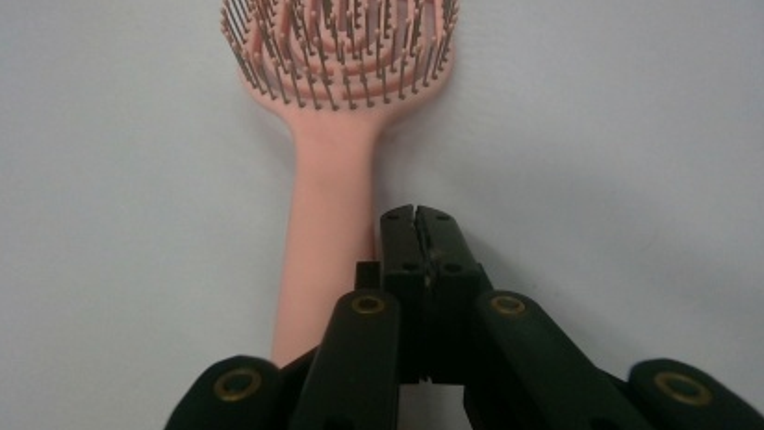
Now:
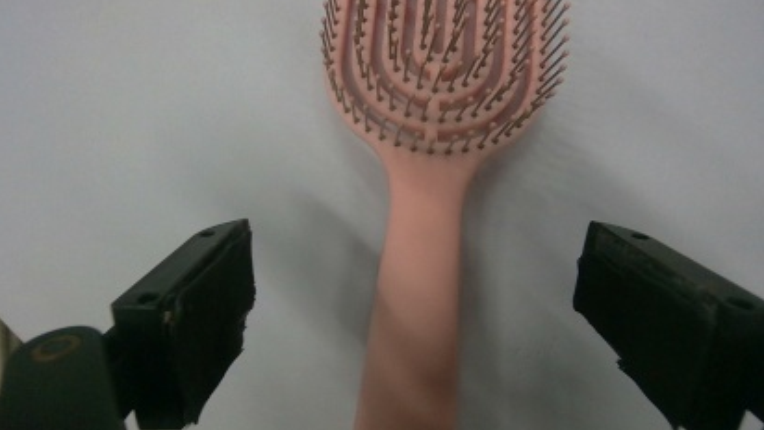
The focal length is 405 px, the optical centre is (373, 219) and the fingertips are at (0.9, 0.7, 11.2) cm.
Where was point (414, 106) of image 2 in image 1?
[321, 75]
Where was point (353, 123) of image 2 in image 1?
[260, 95]
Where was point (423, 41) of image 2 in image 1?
[328, 22]
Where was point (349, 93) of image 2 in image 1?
[259, 75]
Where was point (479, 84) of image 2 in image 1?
[385, 52]
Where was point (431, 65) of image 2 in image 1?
[336, 40]
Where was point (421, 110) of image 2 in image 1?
[325, 76]
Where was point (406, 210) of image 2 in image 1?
[312, 161]
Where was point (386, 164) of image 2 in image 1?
[291, 124]
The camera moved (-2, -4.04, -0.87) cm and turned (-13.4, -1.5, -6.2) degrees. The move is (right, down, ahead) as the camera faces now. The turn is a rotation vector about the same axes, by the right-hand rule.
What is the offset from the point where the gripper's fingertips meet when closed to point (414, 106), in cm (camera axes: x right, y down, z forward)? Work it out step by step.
Same point in image 1: (321, 75)
Lens distortion: small
Without the rotation = (321, 75) rotated by (13.4, 1.5, 6.2) degrees = (349, -48)
Shift in y = -48 - 106 = -154 px
Pixels from centre = -48 - 219 = -267 px
Depth = (focal length * move down - pixels from centre * move ahead) / shift = (405 * (-4.04) - (-267) * (-0.87)) / (-154) = (-1636.2 - 232.29) / (-154) = -1868.49 / (-154) = 12.1 cm
Right of the camera = (x - centre x) * depth / focal length = (414 - 373) * 12.1 / 405 = 1.2 cm
Down from the camera = (y - centre y) * depth / focal length = (106 - 219) * 12.1 / 405 = -3.4 cm
From the fingertips = (right, down, depth) - fingertips = (1.2, -3.4, 12.1) - (0.9, 0.7, 11.2) = (0.3, -4.1, 0.9) cm
Between the fingers? no
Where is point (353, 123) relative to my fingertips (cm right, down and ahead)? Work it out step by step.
Same point in image 1: (260, 95)
Lens distortion: small
Without the rotation = (260, 95) rotated by (13.4, 1.5, 6.2) degrees = (280, -30)
Shift in y = -30 - 123 = -153 px
Pixels from centre = -30 - 219 = -249 px
Depth = (focal length * move down - pixels from centre * move ahead) / shift = (405 * (-4.04) - (-249) * (-0.87)) / (-153) = (-1636.2 - 216.63) / (-153) = -1852.83 / (-153) = 12.1 cm
Right of the camera = (x - centre x) * depth / focal length = (353 - 373) * 12.1 / 405 = -0.6 cm
Down from the camera = (y - centre y) * depth / focal length = (123 - 219) * 12.1 / 405 = -2.9 cm
From the fingertips = (right, down, depth) - fingertips = (-0.6, -2.9, 12.1) - (0.9, 0.7, 11.2) = (-1.5, -3.6, 0.9) cm
Between the fingers? no
